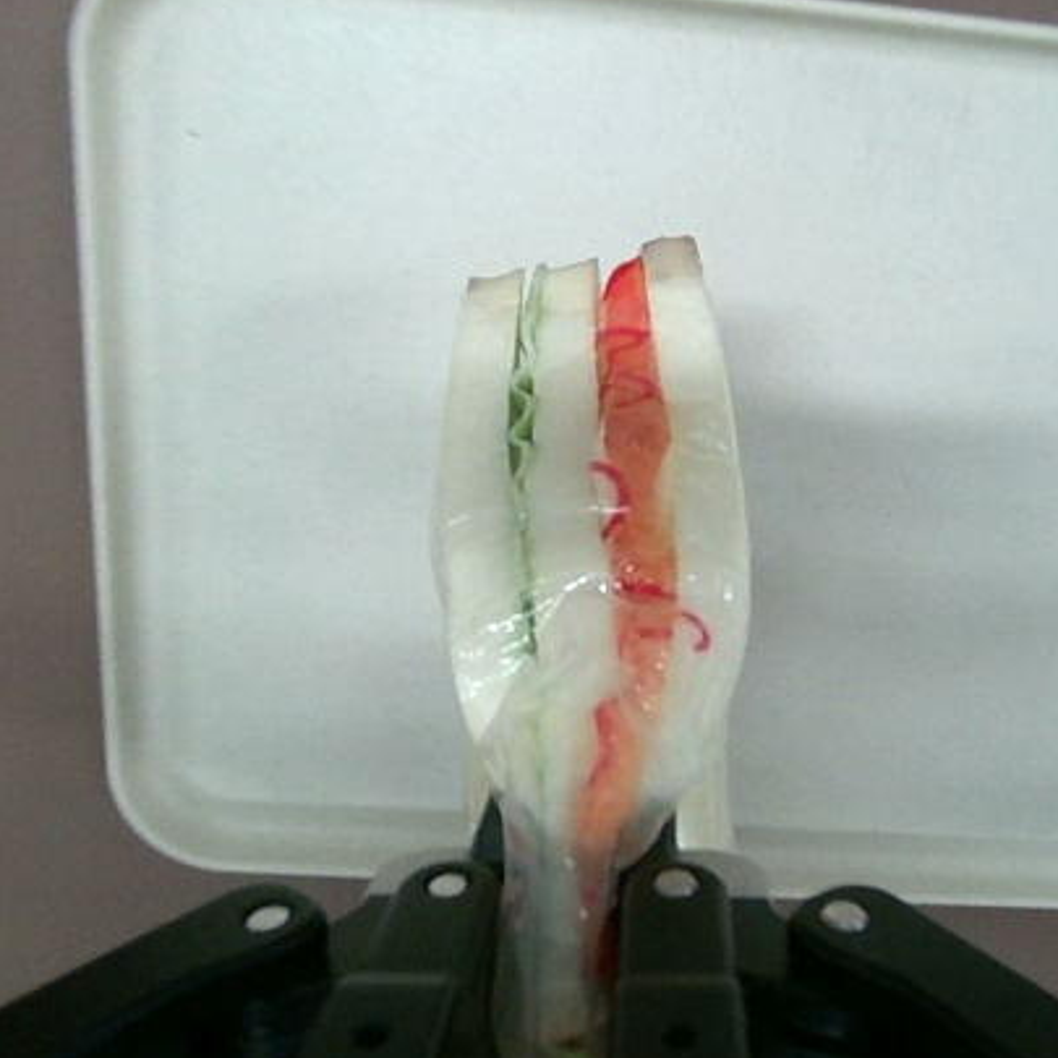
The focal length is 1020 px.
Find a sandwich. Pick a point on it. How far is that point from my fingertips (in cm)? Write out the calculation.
Where the fingertips would meet: at (592, 805), depth ≈ 16.3 cm
Sandwich: at (591, 599), depth ≈ 13.9 cm
Ahead = object depth - fingertip depth = 13.9 - 16.3 = -2.4 cm
Right of the fingertips ≈ 0.2 cm
Down from the fingertips ≈ -3.6 cm
Total distance = sqrt(ahead^2 + right^2 + down^2) = sqrt((-2.4)^2 + 0.2^2 + (-3.6)^2) = 4.3 cm
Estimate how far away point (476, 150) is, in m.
0.273
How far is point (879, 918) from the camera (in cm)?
10.8
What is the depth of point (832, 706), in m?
0.321
